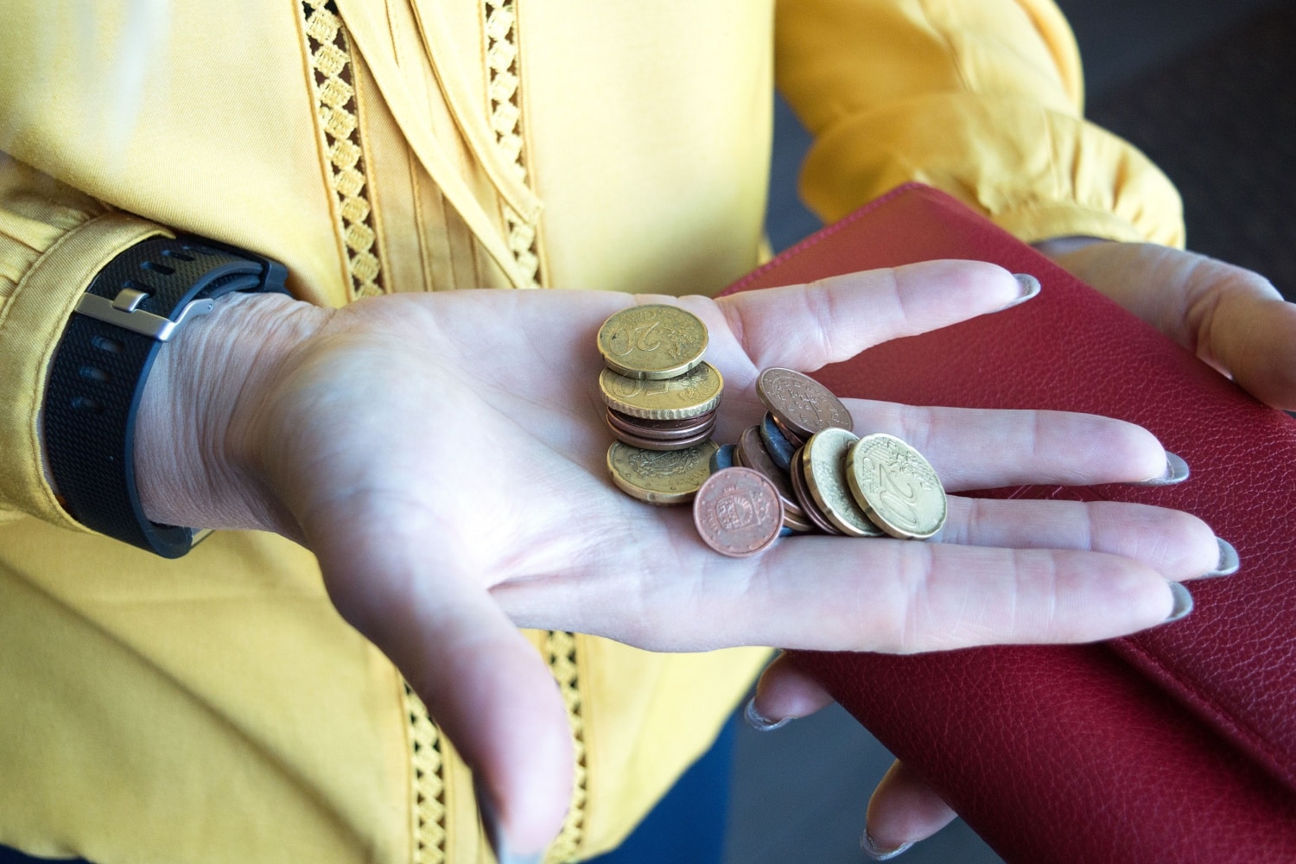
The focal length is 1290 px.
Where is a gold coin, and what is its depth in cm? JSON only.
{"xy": [663, 394], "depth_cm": 25.1}
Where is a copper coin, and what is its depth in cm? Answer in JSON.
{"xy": [657, 430], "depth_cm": 24.7}
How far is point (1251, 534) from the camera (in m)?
0.24
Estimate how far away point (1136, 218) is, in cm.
33.0
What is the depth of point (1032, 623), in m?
0.22
